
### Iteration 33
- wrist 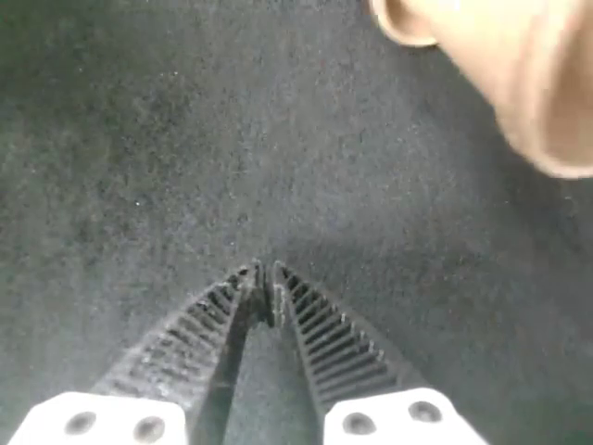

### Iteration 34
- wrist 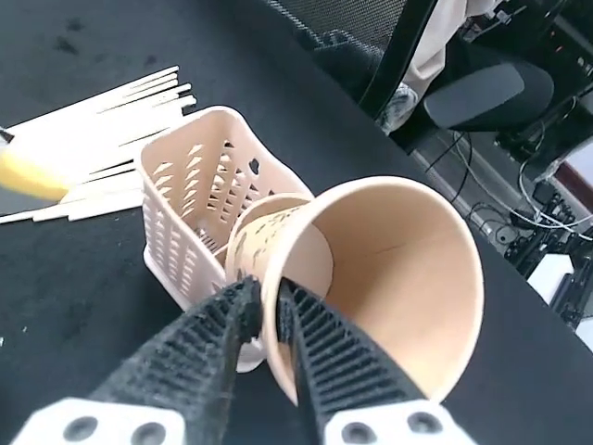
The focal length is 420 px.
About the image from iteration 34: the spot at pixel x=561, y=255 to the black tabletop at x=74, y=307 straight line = 115 cm

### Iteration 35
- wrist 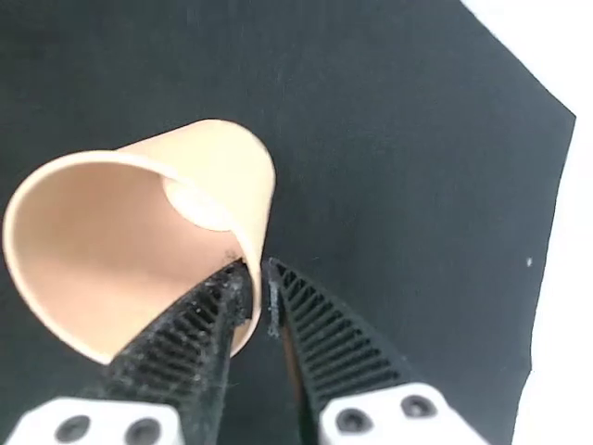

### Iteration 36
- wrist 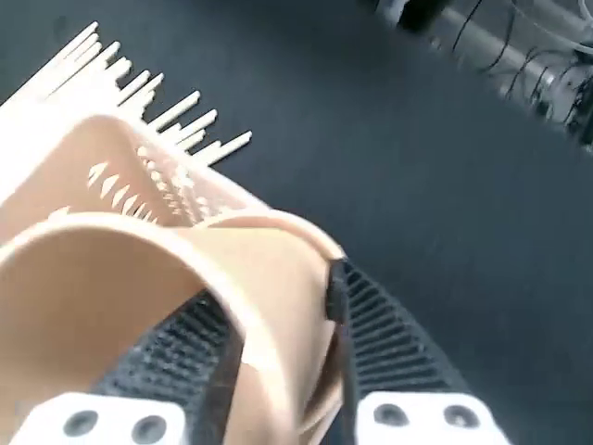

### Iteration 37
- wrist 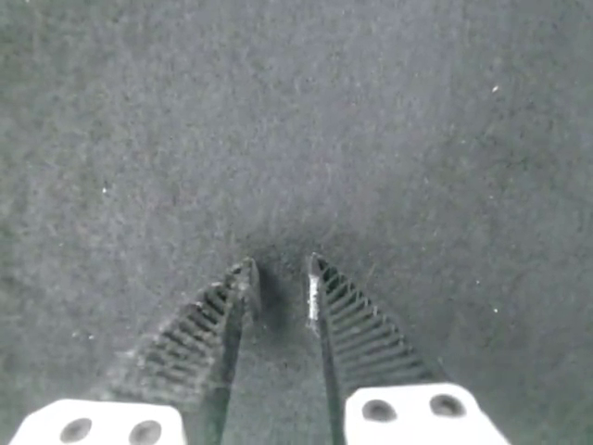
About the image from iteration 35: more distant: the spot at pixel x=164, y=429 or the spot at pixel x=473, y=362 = the spot at pixel x=473, y=362
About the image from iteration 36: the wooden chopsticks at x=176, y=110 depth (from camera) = 35 cm
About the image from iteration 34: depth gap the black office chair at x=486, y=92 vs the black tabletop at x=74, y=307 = 36 cm
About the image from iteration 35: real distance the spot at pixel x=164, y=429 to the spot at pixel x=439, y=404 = 5 cm
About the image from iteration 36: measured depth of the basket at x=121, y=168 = 21 cm
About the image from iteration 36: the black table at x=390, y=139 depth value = 35 cm
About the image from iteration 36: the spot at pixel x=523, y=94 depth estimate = 103 cm
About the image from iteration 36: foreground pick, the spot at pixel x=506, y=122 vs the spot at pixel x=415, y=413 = the spot at pixel x=415, y=413
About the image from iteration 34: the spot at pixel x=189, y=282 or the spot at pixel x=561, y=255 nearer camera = the spot at pixel x=189, y=282
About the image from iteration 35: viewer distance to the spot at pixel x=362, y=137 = 30 cm
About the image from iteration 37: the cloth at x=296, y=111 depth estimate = 12 cm
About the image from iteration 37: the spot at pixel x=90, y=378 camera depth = 12 cm
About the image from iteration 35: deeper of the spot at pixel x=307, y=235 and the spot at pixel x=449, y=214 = the spot at pixel x=449, y=214
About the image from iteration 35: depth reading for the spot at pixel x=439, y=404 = 8 cm
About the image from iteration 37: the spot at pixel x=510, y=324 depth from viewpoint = 14 cm
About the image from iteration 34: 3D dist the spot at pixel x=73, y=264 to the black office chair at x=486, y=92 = 66 cm
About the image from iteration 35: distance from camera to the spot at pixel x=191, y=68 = 24 cm
